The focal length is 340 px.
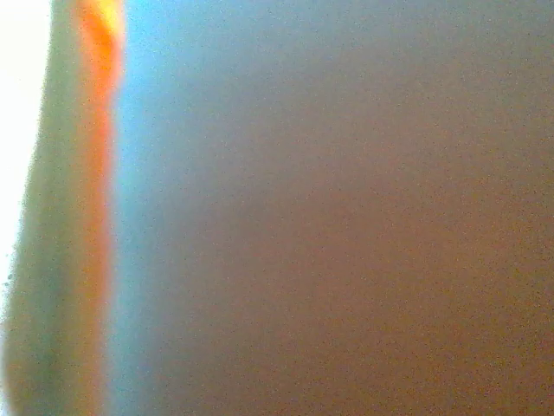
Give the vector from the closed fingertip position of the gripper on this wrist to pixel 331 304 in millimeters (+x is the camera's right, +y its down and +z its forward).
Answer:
(15, -5, 7)

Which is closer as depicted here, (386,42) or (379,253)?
(379,253)

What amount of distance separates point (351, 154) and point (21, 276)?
0.389ft

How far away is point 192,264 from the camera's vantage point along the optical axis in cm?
10.7

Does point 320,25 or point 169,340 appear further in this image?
point 320,25

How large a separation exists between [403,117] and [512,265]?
58 millimetres

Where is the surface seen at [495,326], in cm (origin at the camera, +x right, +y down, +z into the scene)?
(6.2, 3.4, 9.4)

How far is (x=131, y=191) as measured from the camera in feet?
0.382

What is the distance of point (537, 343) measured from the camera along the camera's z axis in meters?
0.092

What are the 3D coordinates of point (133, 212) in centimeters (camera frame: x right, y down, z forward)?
(-4.9, 0.2, 11.4)

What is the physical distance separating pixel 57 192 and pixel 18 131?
3.5 cm

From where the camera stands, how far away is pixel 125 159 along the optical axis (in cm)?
12.1

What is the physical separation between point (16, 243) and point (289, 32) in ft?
0.417

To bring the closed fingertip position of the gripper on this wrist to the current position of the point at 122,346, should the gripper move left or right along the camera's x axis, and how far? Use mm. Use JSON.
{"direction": "left", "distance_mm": 49}

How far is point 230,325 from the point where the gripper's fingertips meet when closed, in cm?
1.8

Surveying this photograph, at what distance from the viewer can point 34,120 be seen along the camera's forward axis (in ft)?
0.430

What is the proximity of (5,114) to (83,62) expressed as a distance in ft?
0.121

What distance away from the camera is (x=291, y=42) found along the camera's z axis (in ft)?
0.433

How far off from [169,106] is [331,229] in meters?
0.076

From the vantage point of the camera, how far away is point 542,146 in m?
0.109

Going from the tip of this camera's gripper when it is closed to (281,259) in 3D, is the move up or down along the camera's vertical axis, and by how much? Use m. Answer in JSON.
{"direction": "up", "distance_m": 0.018}

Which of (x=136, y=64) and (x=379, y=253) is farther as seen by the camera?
(x=136, y=64)

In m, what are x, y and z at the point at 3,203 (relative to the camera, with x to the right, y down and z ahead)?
(-0.100, -0.002, 0.121)

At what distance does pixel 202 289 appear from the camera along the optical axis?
0.344 ft

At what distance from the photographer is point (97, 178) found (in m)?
0.120
